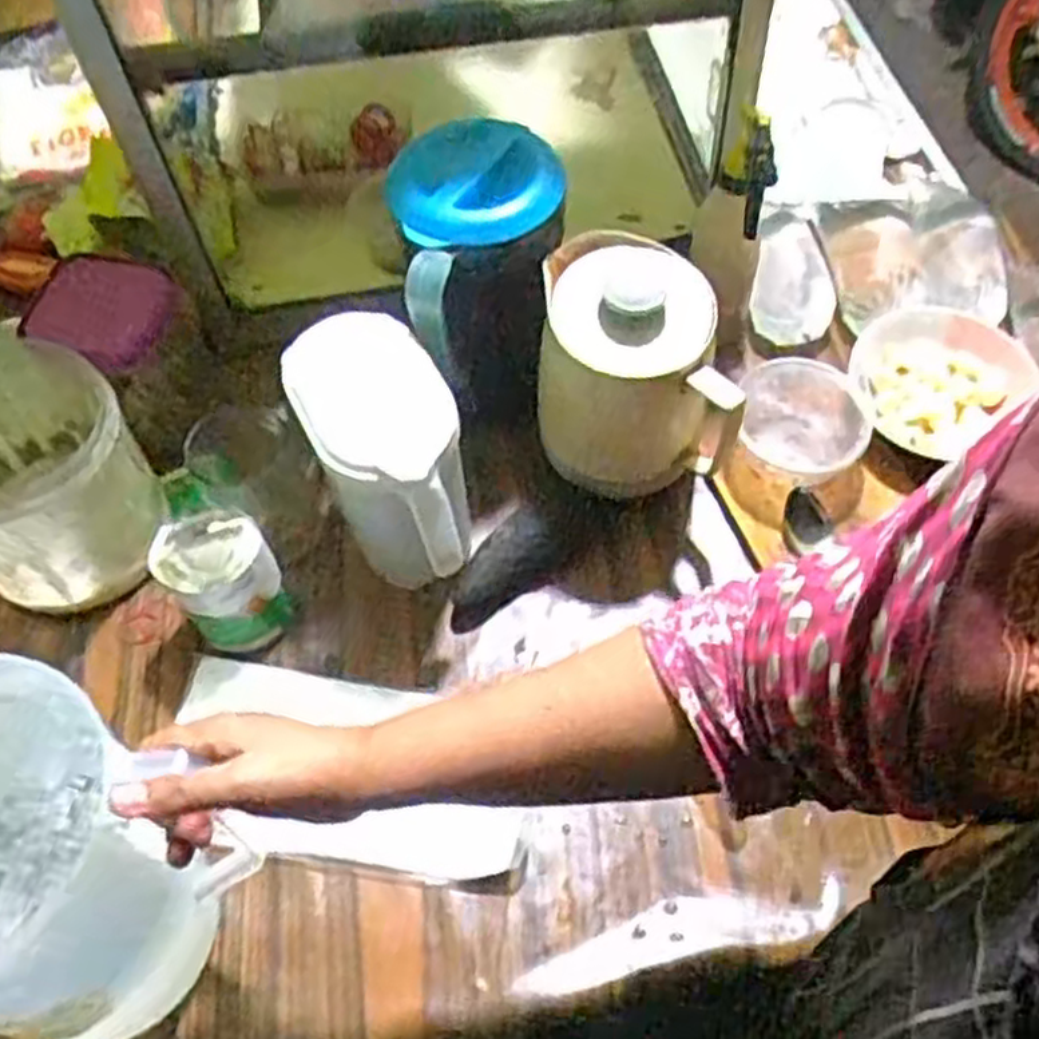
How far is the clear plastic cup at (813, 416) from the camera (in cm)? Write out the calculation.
Edges: (741, 425), (872, 425)
Actual size ≈ 11.3 cm
Size in the image = 872 − 741 = 131 px
Focal length ≈ 990 px
Depth = focal length × actual size / size in the image = 990 × 11.3 / 131 = 85.4 cm
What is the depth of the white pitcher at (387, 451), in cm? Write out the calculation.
Edges: (331, 315), (454, 574)
Actual size ≈ 20.9 cm
Size in the image = √((454 − 331)² + (574 − 315)²) = 287 px
Depth = focal length × actual size / size in the image = 990 × 20.9 / 287 = 72.1 cm
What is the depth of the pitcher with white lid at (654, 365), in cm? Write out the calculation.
Edges: (629, 233), (629, 499)
Actual size ≈ 21.1 cm
Size in the image = 499 − 233 = 266 px
Depth = focal length × actual size / size in the image = 990 × 21.1 / 266 = 78.5 cm
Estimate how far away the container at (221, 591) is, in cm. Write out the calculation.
Edges: (183, 517), (260, 651)
Actual size ≈ 11.9 cm
Size in the image = √((260 − 183)² + (651 − 517)²) = 155 px
Depth = focal length × actual size / size in the image = 990 × 11.9 / 155 = 76.0 cm
